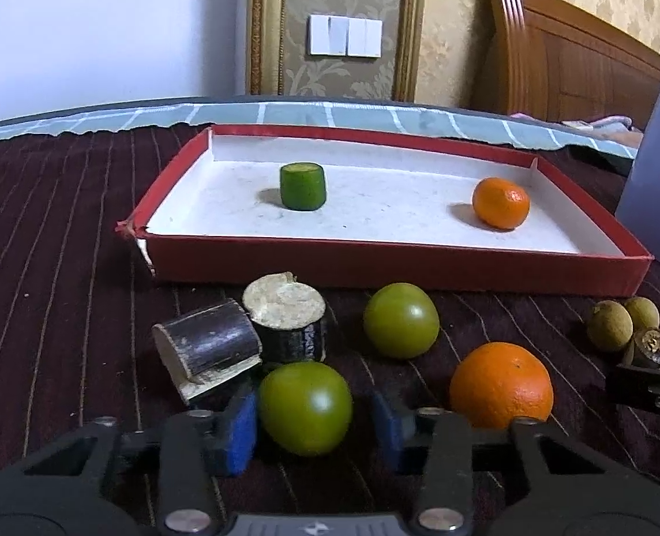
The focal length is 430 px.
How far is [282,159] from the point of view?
372 mm

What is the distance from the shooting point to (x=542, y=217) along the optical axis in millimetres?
337

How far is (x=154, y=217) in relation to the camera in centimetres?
23.9

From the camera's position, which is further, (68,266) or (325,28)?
(325,28)

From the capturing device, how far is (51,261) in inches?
9.26

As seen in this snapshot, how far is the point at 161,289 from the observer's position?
0.22 m

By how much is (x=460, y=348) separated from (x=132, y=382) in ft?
0.50

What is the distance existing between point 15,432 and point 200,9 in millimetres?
917

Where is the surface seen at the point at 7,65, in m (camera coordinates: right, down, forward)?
(-0.685, -0.449, 0.658)

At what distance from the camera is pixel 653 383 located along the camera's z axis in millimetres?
151

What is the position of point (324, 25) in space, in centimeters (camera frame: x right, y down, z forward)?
(-0.8, -51.7, 81.8)

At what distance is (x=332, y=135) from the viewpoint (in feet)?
1.22

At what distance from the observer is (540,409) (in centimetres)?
14.3

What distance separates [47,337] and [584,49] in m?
1.54

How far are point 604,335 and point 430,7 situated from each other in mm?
1027

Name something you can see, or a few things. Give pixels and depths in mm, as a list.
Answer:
- tray (463, 267): 222 mm
- smooth round green fruit (304, 408): 130 mm

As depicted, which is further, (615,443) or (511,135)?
(511,135)

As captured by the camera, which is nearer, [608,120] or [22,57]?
[22,57]
